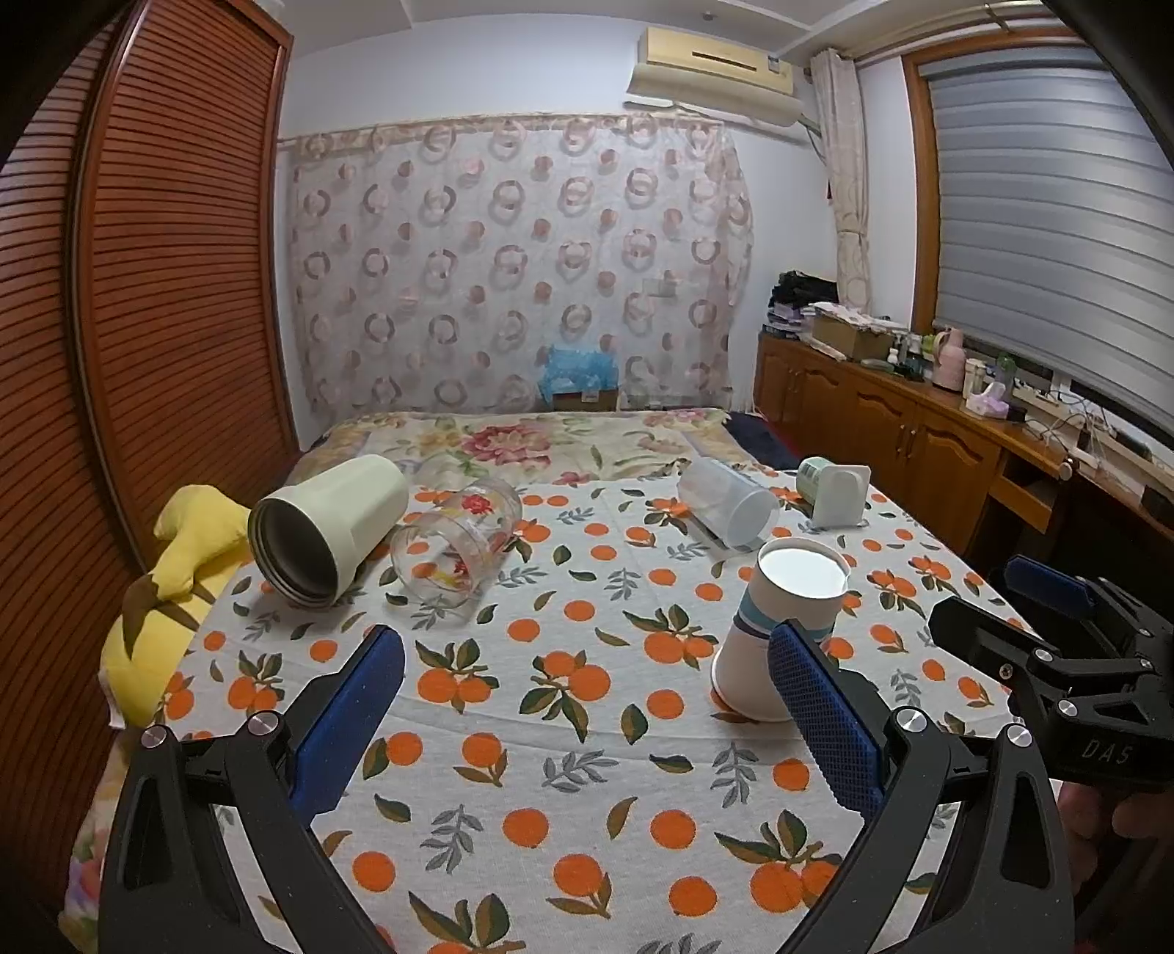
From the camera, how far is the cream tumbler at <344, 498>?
Around 11.8 inches
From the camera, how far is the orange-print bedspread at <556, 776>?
Around 7.6 inches
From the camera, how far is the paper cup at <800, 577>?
Around 7.9 inches
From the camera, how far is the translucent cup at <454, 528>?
Around 11.3 inches
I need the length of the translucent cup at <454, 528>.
Around 4.5 inches
